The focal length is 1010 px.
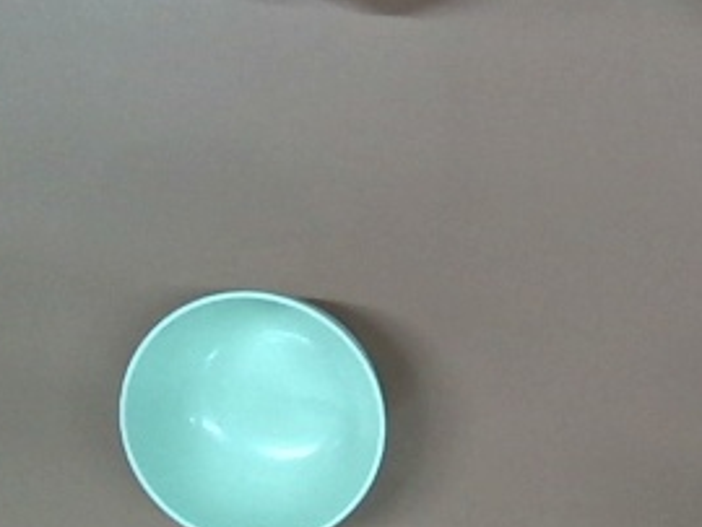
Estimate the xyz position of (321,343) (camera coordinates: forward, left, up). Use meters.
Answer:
(0.560, 0.014, -0.043)

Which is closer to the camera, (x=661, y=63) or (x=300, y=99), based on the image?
(x=661, y=63)

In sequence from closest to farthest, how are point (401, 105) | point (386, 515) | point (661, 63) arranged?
point (661, 63)
point (401, 105)
point (386, 515)

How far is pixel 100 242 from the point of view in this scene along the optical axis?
0.586 m

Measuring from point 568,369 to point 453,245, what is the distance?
0.093 metres

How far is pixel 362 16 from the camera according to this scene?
1.753 ft

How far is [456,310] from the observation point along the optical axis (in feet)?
1.806

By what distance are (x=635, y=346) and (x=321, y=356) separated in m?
0.172

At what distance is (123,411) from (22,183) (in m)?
0.142

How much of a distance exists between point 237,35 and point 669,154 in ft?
0.776

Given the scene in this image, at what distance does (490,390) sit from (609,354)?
0.069 metres

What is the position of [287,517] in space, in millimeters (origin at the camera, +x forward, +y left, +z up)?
(554, 32, -136)

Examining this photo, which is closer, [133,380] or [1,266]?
[133,380]

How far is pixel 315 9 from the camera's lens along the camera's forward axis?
53.9 cm

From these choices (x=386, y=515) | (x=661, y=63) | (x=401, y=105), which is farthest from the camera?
(x=386, y=515)

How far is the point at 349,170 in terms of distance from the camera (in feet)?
1.803

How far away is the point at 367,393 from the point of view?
55.2 centimetres

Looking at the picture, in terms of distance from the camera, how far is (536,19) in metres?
0.515

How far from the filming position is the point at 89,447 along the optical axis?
23.97 inches

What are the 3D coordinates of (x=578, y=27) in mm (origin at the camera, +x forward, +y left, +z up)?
(511, -118, 124)

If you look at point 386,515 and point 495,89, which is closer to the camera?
point 495,89

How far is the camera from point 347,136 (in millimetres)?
547

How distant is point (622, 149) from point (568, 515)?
20.8cm
